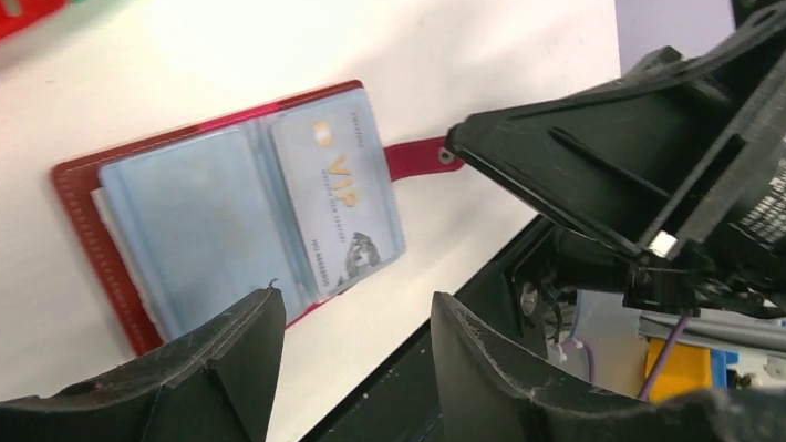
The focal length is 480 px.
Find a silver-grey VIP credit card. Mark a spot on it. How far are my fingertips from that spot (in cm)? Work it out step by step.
Where the fingertips would meet: at (355, 299), depth ≈ 14.9 cm
Silver-grey VIP credit card: at (327, 140), depth ≈ 24.3 cm
Ahead = object depth − fingertip depth = 24.3 − 14.9 = 9.4 cm
Right of the fingertips ≈ -1.7 cm
Down from the fingertips ≈ -7.0 cm
Distance = √(ahead² + right² + down²) = √(9.4² + (-1.7)² + (-7.0)²) = 11.8 cm
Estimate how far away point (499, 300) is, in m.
0.399
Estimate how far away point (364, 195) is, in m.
0.264
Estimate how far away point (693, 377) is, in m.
0.709
